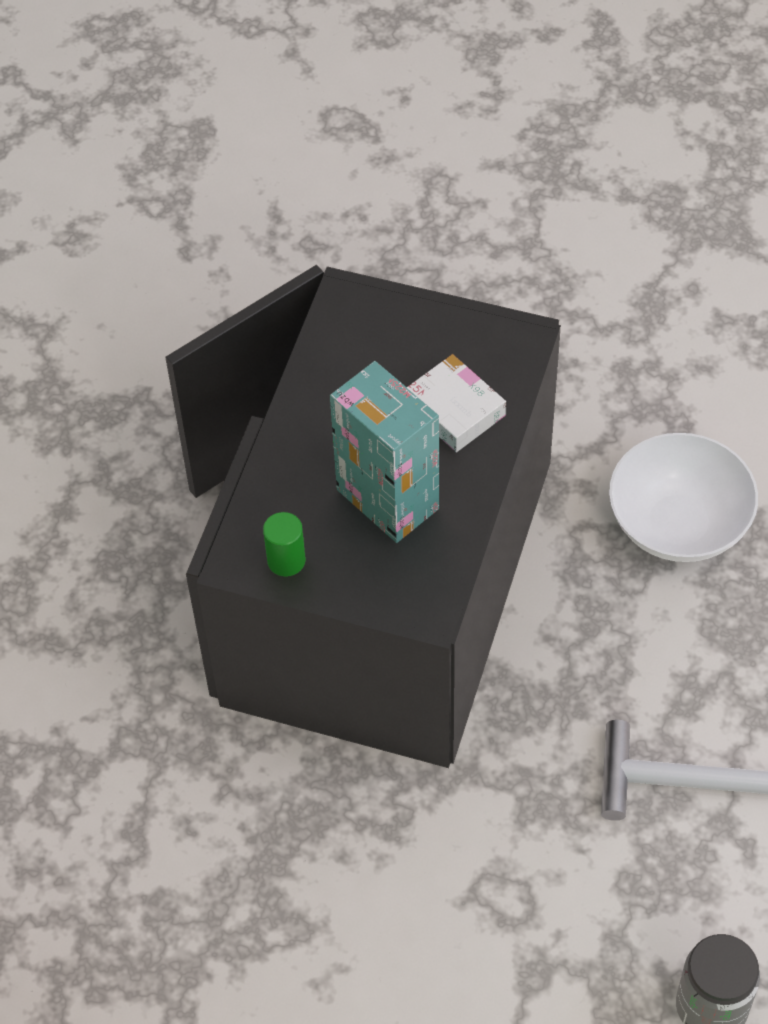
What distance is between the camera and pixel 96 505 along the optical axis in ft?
8.536

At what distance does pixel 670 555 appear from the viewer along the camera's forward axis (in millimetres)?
2476

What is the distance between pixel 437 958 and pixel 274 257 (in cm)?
97.3

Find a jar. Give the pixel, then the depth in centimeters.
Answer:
[718, 982], 214.7 centimeters

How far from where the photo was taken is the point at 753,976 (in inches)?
84.63

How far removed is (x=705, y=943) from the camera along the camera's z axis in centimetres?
216.9

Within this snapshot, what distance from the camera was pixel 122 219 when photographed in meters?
2.841

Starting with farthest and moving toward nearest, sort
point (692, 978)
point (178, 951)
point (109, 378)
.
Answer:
1. point (109, 378)
2. point (178, 951)
3. point (692, 978)

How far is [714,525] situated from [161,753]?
702mm

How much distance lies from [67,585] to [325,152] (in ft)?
2.394

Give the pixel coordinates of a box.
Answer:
(386, 451)

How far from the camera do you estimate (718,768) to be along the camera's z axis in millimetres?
2371

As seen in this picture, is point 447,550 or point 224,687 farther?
point 224,687

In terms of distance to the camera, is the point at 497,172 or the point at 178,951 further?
the point at 497,172

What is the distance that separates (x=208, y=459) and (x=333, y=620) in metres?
0.428

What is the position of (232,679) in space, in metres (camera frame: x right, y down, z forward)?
(-0.167, 0.184, 2.383)

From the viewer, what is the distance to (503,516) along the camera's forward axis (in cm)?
230.7

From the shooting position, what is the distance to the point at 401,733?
236.7 centimetres

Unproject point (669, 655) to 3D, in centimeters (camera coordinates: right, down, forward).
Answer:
(32.6, 16.4, 247.4)
